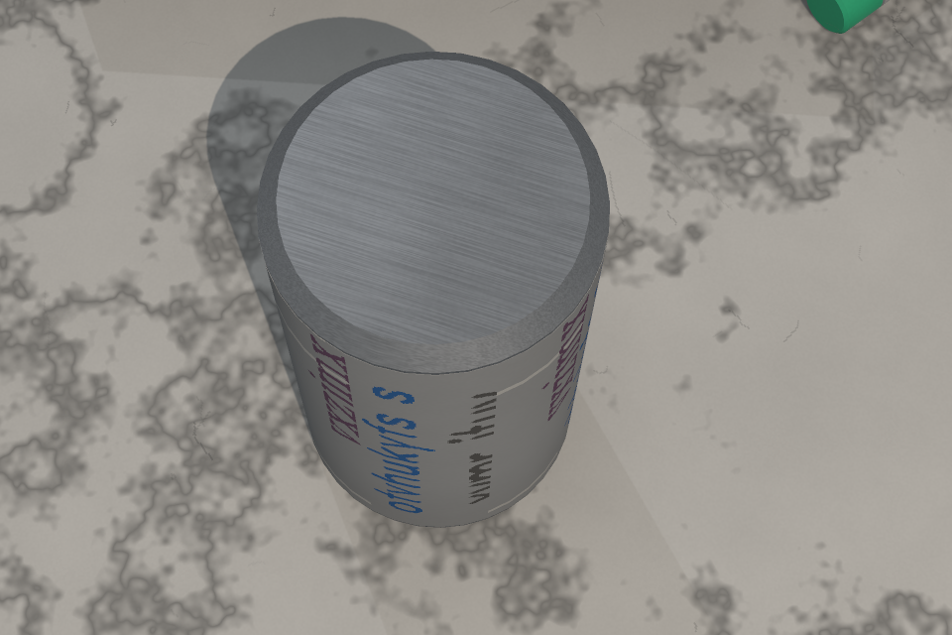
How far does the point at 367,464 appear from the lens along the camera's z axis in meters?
0.372

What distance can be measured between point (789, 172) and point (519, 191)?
0.518 feet

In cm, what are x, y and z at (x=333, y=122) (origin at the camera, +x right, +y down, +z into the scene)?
(-2.7, -3.7, 31.7)

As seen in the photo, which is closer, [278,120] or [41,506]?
[41,506]

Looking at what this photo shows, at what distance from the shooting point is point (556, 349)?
32.0 cm

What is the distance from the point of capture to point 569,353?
33.4 centimetres

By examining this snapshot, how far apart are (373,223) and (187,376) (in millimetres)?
134

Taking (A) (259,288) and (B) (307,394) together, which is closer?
(B) (307,394)

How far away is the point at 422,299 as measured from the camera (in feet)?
0.998

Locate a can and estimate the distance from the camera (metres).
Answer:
[435,279], 0.305 metres

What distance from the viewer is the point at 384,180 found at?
0.312 meters

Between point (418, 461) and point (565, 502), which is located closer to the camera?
point (418, 461)

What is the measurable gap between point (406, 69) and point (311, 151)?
2.4 cm

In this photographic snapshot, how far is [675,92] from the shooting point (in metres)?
0.458

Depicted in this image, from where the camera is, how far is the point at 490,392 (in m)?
0.319

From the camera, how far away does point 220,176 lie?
1.467ft

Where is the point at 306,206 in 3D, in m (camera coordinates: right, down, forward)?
(-0.031, -0.020, 0.310)

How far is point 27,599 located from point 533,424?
0.453 feet
